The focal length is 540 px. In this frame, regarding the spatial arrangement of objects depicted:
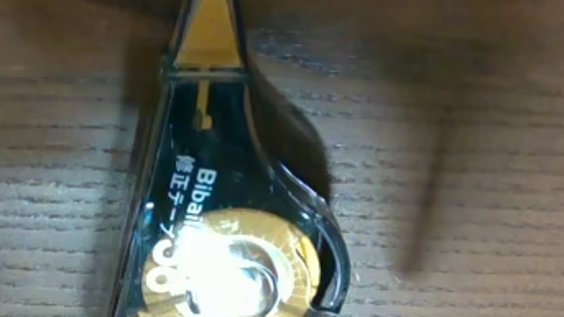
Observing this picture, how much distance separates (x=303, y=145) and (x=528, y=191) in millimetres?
43

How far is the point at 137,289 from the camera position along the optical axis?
7.9 centimetres

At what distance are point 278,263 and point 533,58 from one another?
0.050 meters

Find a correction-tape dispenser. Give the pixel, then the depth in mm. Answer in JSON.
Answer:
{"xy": [214, 257], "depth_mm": 78}

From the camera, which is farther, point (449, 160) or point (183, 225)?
point (449, 160)

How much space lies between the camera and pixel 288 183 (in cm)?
7.8

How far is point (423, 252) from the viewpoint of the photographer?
0.105 meters

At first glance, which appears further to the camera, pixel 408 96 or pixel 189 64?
pixel 408 96

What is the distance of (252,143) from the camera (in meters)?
0.072

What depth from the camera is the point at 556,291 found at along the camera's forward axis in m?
0.117

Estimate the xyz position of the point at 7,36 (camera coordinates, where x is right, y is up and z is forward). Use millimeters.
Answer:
(-38, 17, 70)

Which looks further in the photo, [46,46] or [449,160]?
[449,160]

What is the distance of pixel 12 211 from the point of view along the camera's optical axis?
0.273 feet

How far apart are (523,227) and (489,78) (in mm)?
33

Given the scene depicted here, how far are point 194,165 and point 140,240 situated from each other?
15 mm

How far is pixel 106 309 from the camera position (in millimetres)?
98

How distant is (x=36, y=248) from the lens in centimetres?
8.8

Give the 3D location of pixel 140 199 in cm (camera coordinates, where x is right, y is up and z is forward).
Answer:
(-2.0, -0.6, 7.4)
